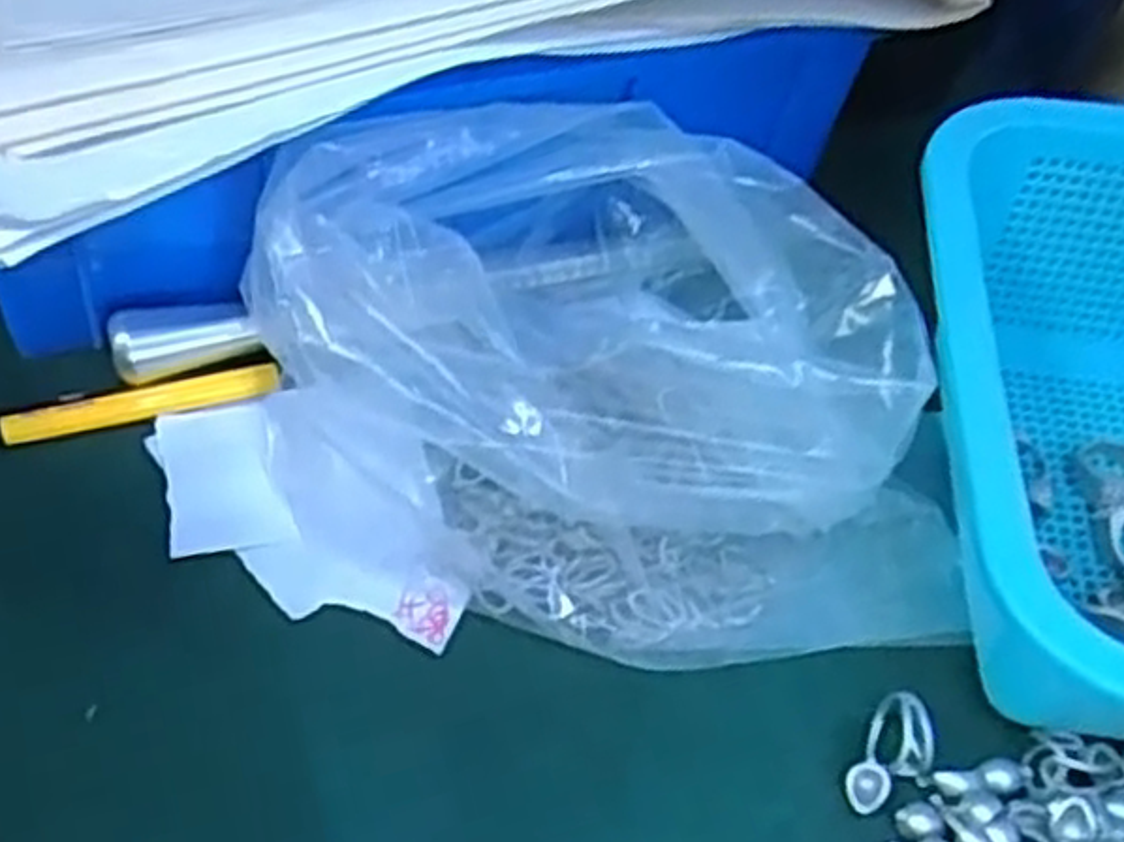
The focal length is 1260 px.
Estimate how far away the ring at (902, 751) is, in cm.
31.3
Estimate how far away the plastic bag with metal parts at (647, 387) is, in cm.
34.2
